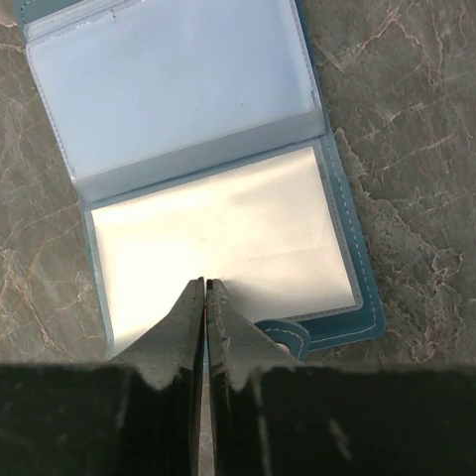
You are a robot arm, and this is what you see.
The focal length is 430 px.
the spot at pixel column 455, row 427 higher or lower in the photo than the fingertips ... lower
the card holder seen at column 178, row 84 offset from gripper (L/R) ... left 10 mm
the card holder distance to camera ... 153 mm
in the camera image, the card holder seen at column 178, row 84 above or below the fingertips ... above
